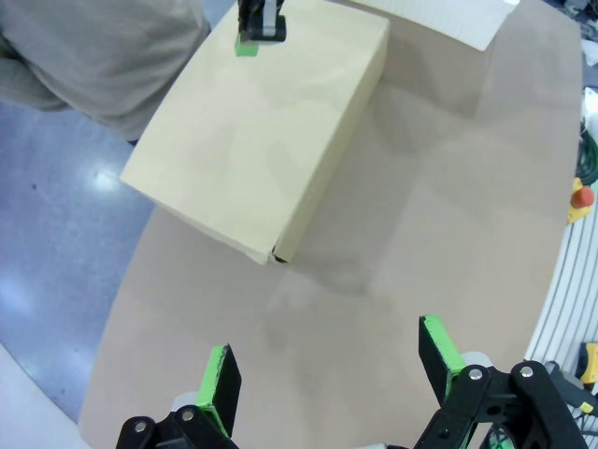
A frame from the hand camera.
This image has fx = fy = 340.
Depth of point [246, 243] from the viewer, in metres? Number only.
0.341
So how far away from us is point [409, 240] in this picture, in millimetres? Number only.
447
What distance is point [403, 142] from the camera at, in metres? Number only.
0.467
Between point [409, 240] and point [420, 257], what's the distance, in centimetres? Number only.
2.7
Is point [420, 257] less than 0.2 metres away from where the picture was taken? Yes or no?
No.
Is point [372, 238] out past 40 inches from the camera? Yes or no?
No.
